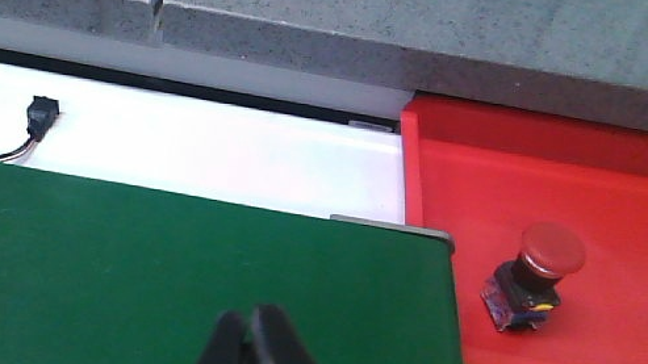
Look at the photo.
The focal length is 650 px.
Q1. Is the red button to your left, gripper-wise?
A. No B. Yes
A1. A.

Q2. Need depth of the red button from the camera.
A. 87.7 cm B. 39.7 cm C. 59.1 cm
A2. B.

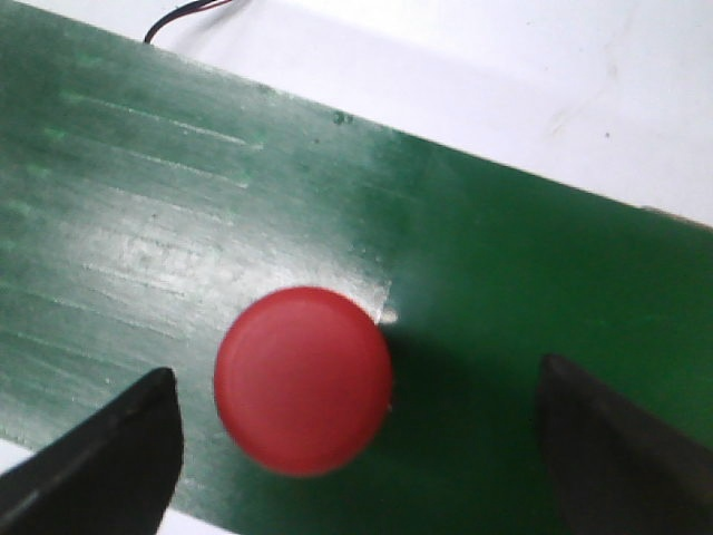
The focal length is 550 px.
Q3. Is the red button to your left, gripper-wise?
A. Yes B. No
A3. A.

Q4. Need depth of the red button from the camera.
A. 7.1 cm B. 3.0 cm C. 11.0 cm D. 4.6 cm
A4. C.

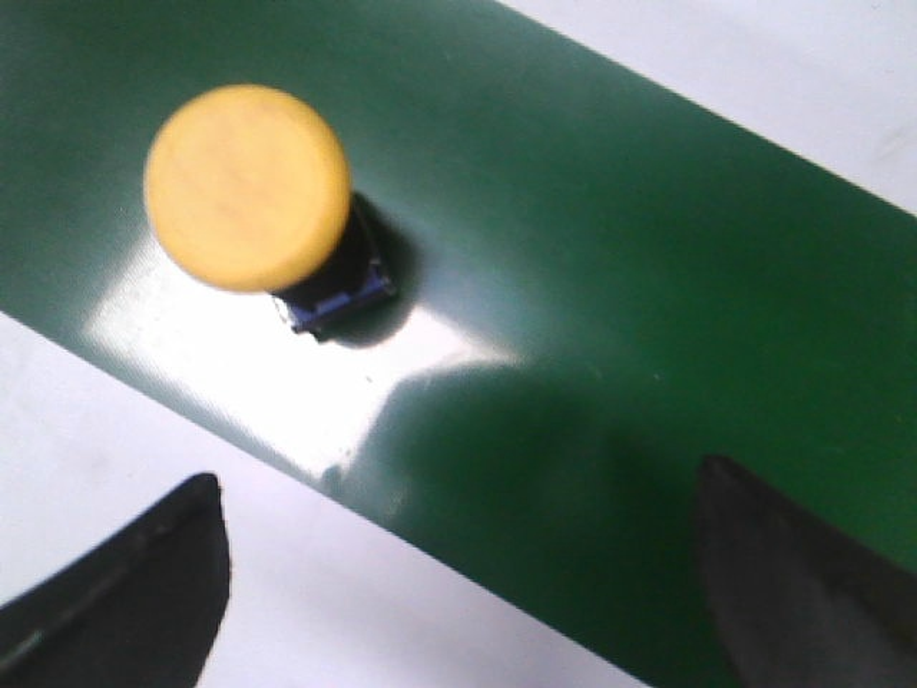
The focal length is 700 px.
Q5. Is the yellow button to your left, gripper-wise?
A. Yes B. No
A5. A.

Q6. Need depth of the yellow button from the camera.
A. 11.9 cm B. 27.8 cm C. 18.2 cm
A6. A.

